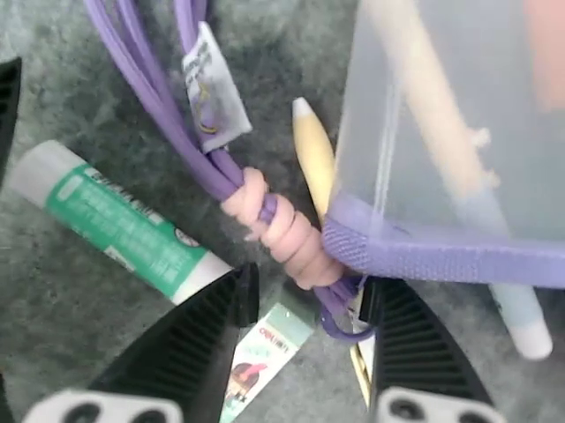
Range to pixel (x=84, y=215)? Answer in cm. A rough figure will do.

12

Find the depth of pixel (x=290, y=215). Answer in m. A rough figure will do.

0.12

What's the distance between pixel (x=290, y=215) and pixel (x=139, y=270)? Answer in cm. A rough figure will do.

5

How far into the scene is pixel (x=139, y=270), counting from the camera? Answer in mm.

122

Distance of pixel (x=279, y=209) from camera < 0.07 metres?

Nope

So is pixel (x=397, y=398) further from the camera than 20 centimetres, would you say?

Nope

